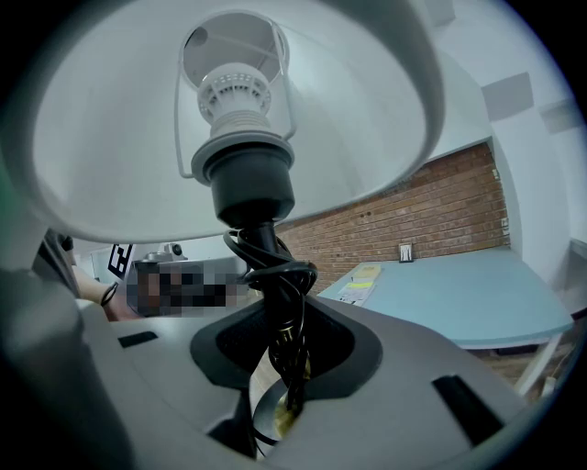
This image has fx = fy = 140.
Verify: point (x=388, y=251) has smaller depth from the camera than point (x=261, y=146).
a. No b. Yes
a. No
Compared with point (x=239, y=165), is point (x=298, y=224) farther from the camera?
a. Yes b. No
a. Yes
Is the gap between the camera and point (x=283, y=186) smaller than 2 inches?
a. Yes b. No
b. No
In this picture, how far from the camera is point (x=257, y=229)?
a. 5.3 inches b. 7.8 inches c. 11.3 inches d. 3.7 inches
d. 3.7 inches
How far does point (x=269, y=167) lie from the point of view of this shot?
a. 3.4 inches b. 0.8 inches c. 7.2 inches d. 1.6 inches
a. 3.4 inches
